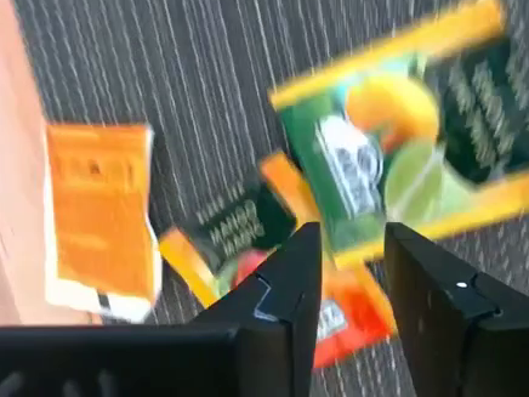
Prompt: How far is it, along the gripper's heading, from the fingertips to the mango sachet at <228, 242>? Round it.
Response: 3 cm

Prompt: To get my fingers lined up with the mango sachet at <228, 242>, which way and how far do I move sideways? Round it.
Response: left by 5 cm

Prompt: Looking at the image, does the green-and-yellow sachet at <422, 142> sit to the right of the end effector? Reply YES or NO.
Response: YES

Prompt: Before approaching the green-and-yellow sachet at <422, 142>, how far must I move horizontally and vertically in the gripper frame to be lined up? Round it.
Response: right by 2 cm / up by 2 cm

